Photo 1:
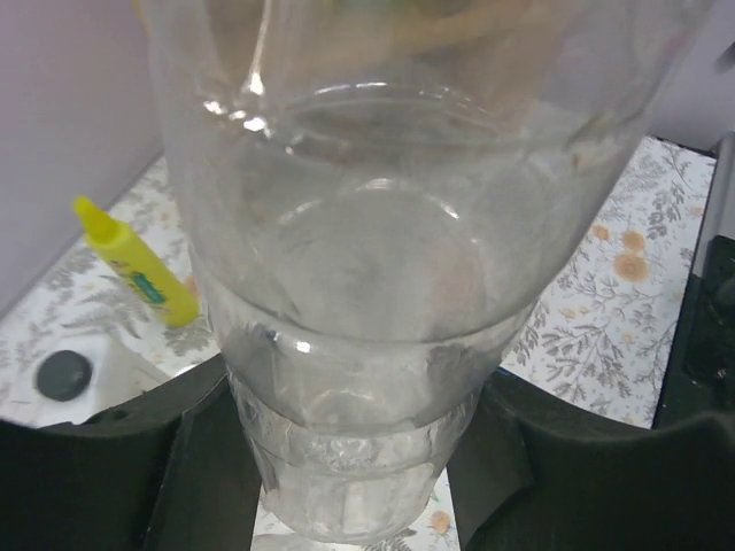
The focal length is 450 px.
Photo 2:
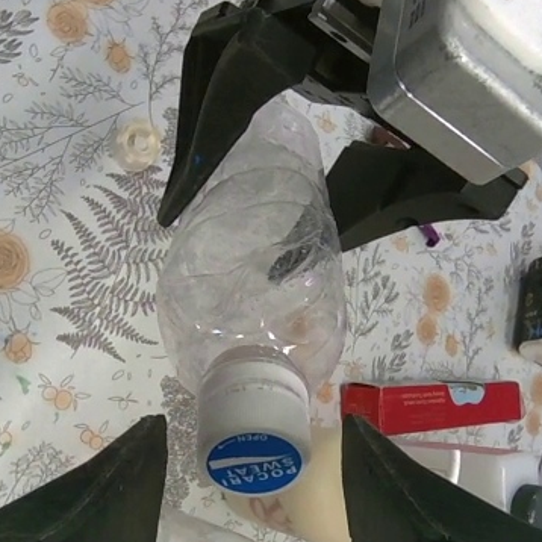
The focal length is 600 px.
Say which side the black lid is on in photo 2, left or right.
right
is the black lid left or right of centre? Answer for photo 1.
left
